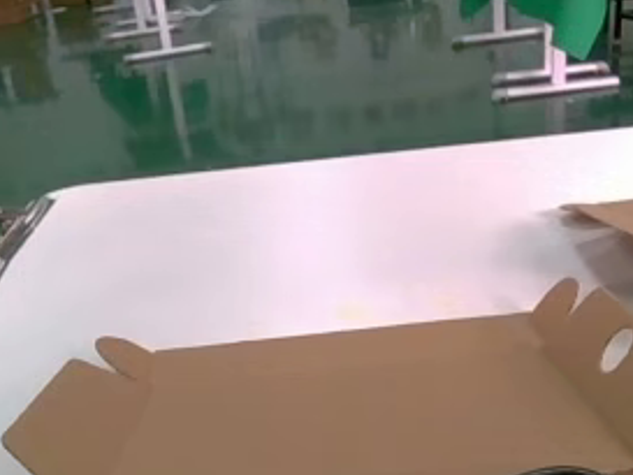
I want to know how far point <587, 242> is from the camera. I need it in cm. Approximately 67.4 cm.
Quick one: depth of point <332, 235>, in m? I'd say 0.738 m.
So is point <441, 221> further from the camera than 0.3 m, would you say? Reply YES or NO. YES
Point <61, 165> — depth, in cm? It's roughly 377.4 cm from the lens.
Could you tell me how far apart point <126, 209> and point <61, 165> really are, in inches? My estimate is 120.3 in.
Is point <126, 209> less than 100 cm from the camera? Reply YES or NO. YES
